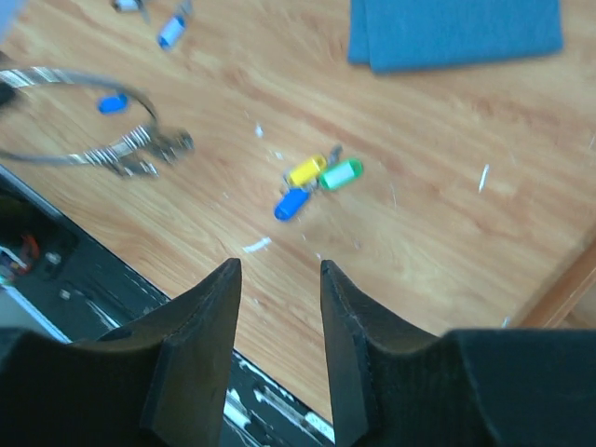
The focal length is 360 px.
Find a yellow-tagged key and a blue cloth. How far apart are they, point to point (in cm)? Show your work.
Yellow-tagged key: at (304, 172), depth ≈ 40.5 cm
Blue cloth: at (408, 34), depth ≈ 39.3 cm
Gap in the image plane ≈ 18.7 cm
Depth gap = 40.5 - 39.3 = 1.2 cm
Distance = sqrt(gap in the image plane^2 + depth gap^2) = sqrt(18.7^2 + 1.2^2) = 18.7 cm
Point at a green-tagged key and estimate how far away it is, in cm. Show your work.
Position in the image: (346, 171)
Edge pixels: (320, 185), (362, 164)
Apparent span = sqrt((362 - 320)^2 + (185 - 164)^2) = 47 px
Physical span ≈ 5.1 cm
Depth = focal length * physical span / apparent span = 360 * 5.1 / 47 = 39.1 cm
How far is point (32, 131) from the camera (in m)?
0.53
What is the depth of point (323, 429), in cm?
36.7
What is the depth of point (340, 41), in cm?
42.9
